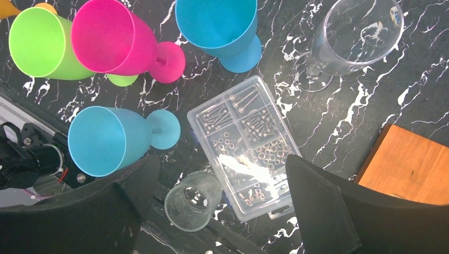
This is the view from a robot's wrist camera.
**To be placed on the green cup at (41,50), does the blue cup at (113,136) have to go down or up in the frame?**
Up

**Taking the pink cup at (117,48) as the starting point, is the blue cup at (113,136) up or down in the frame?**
Down

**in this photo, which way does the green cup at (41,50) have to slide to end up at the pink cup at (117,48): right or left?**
Right

